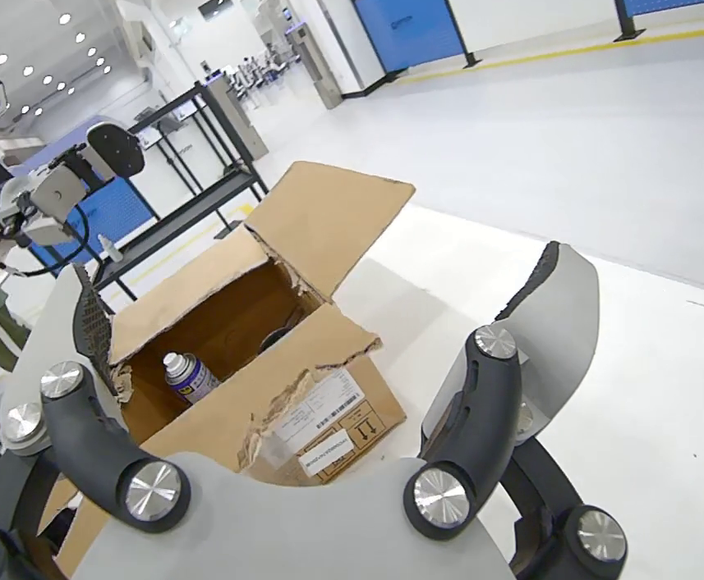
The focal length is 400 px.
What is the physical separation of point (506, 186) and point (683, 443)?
173.6cm

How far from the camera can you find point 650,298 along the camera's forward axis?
0.370 m

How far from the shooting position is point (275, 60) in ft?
16.781

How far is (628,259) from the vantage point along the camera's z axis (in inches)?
49.69

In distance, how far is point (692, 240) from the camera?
47.20 inches

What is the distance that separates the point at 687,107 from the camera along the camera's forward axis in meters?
1.630

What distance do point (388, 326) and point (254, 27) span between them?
599.2 cm

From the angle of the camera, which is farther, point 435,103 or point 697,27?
point 435,103

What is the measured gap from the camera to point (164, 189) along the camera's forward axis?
3600 millimetres

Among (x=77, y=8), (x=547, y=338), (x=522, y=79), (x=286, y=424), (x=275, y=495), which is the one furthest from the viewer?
(x=77, y=8)

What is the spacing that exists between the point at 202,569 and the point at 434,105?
11.678 ft

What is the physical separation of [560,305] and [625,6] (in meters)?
3.419

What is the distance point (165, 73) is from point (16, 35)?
6.223 feet

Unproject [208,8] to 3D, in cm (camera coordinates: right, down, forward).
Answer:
(-211.9, -405.7, 501.4)

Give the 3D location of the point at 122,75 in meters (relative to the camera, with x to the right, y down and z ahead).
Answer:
(-3.399, -3.098, 5.087)

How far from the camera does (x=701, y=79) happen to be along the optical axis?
67.46 inches

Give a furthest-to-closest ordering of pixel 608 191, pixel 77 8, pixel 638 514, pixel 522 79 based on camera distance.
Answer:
pixel 77 8 → pixel 522 79 → pixel 608 191 → pixel 638 514

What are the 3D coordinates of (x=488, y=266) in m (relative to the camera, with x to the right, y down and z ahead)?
(0.163, -0.027, 0.501)

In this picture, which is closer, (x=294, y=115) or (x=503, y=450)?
(x=503, y=450)

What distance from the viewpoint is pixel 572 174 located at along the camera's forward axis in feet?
5.521

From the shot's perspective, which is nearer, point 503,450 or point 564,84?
point 503,450

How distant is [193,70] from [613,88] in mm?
5167

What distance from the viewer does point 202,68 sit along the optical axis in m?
5.135
